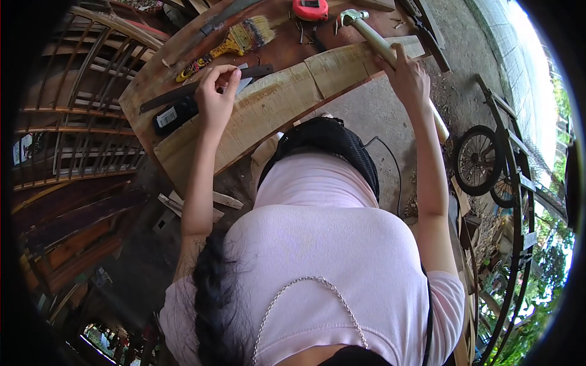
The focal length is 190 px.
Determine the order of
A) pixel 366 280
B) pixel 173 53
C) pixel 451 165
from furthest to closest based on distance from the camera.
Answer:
pixel 451 165 → pixel 173 53 → pixel 366 280

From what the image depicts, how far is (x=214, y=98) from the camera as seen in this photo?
24.1 centimetres

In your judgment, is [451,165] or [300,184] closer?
[300,184]

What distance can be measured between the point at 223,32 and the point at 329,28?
0.680 ft

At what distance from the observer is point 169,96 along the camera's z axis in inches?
11.10

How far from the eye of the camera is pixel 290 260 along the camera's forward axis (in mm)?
161

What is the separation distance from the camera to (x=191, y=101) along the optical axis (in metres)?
0.283

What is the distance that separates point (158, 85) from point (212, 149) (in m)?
0.211

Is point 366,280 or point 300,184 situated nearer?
point 366,280

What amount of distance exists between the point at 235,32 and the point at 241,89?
121mm

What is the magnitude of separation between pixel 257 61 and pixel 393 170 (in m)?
1.423

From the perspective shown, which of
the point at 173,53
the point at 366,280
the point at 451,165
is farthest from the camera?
the point at 451,165

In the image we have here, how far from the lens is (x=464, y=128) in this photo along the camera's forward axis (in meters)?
1.178

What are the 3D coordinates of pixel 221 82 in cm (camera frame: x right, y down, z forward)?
(-13.4, -18.6, 27.8)

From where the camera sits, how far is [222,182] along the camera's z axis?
1253mm

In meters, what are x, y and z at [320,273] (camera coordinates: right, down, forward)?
(0.022, 0.078, 0.154)

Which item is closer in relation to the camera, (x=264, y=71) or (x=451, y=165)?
(x=264, y=71)

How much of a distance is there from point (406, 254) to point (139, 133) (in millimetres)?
526

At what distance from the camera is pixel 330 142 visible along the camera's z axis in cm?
37.1

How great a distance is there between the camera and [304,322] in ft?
0.406

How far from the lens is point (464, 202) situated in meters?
1.399

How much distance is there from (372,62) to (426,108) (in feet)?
0.444

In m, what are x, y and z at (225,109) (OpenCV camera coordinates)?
(-0.108, -0.117, 0.257)
